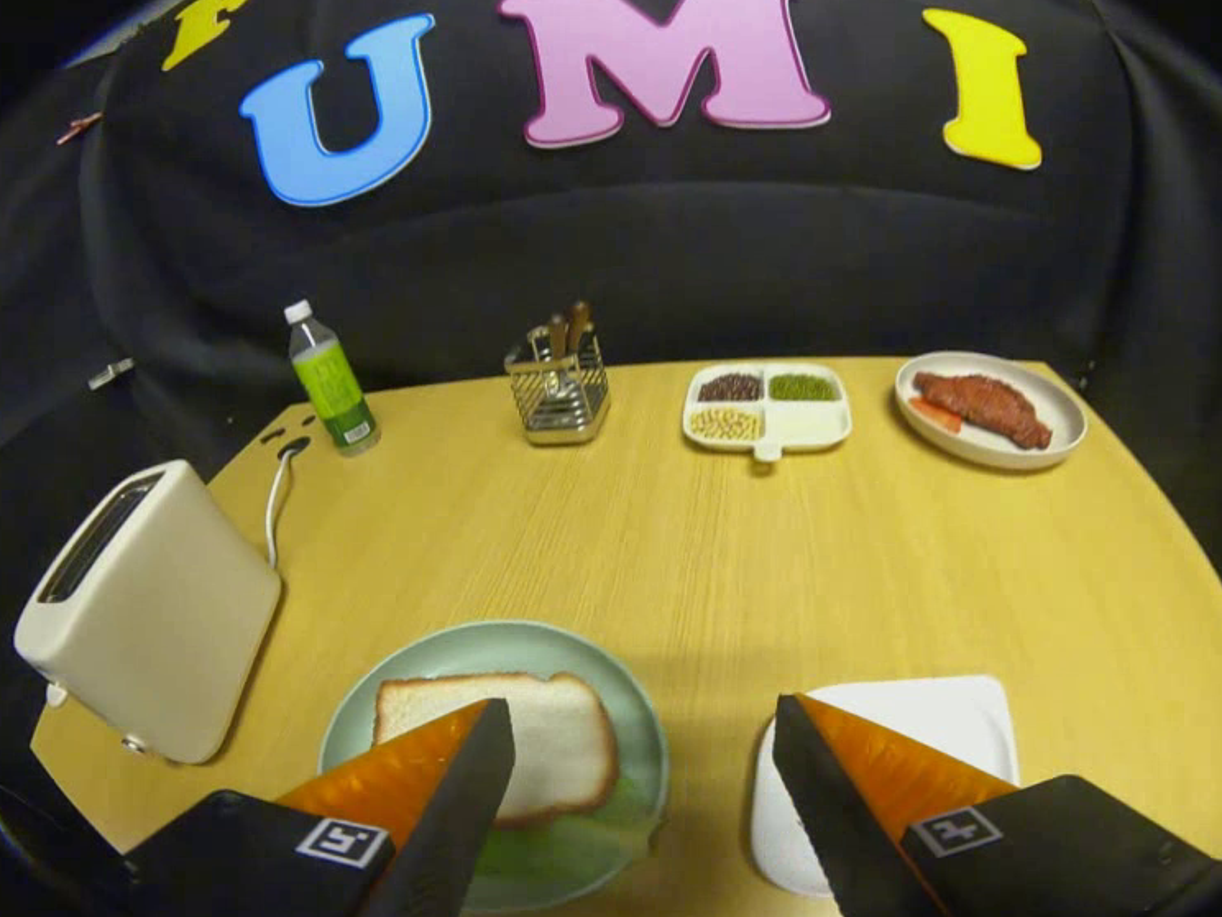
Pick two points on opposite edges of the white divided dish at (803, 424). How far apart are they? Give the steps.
Real span ≈ 15.9 cm
Opposite edges: (684, 412), (849, 412)
Apparent span = 849 - 684 = 165 px
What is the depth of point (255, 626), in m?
0.33
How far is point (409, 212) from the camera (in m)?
0.56
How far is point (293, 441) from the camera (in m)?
0.68
